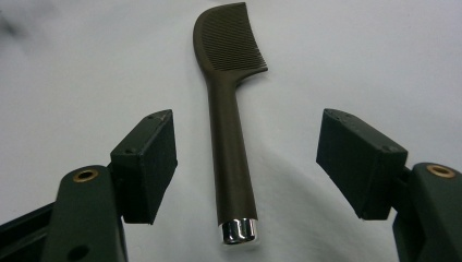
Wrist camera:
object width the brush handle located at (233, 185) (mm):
17
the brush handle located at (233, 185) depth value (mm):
118
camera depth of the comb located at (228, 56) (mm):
185
